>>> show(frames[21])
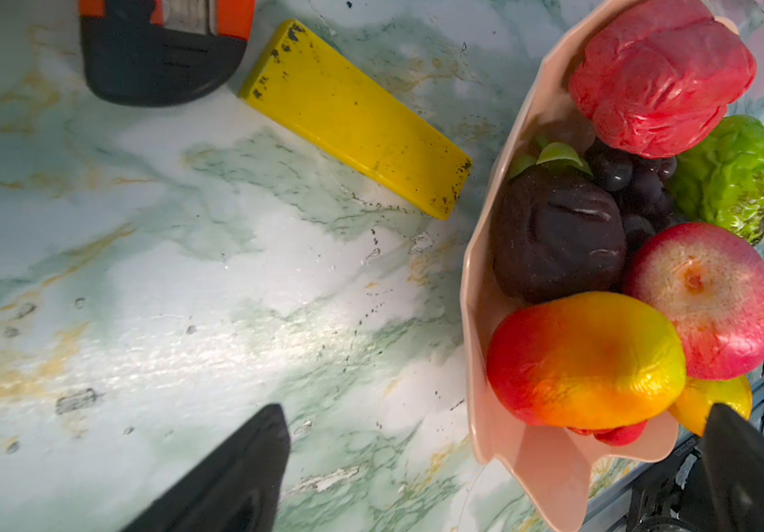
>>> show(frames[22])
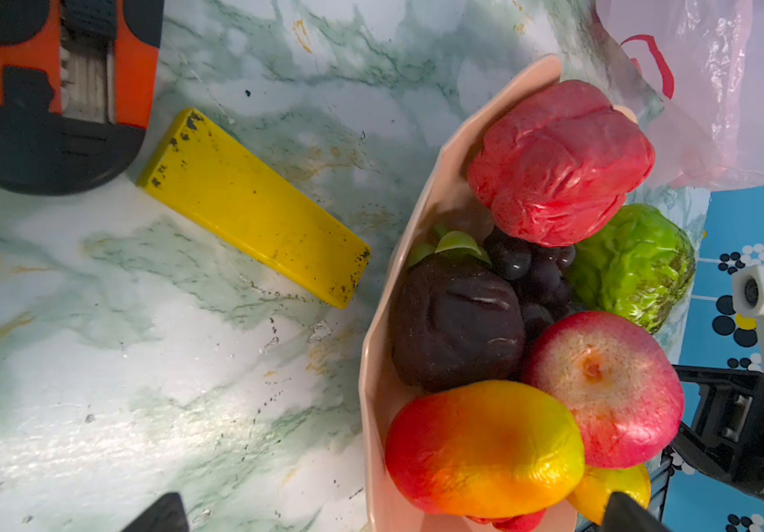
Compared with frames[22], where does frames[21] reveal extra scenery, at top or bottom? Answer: bottom
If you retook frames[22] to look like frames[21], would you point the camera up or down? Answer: down
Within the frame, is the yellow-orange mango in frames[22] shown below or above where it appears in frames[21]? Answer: below
